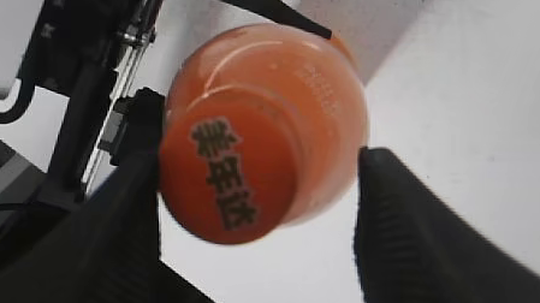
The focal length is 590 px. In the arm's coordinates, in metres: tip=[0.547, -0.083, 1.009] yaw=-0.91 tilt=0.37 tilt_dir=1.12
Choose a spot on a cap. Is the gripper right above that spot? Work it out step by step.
Cap: at (227, 173)
Where the gripper would land: (260, 197)
Gap right in the picture ≈ -0.006 m
Gap up in the picture ≈ 0.005 m
Picture right, in the arm's axes = (cos(yaw), sin(yaw)) = (cos(-0.91), sin(-0.91)) = (0.614, -0.790)
Picture up, in the arm's axes = (-sin(yaw), cos(yaw)) = (0.790, 0.614)
Move = gap right * picture right + gap up * picture up = -0.006 * (0.614, -0.790) + 0.005 * (0.790, 0.614) = (0.000, 0.008) m
Target = tip + move = (0.547, -0.083) + (0.000, 0.008) = (0.547, -0.075) m
Length of the move = sqrt(0.000^2 + 0.008^2) = 0.008 m
Lined up (within 0.02 m)? 0.008 < 0.02, so yes
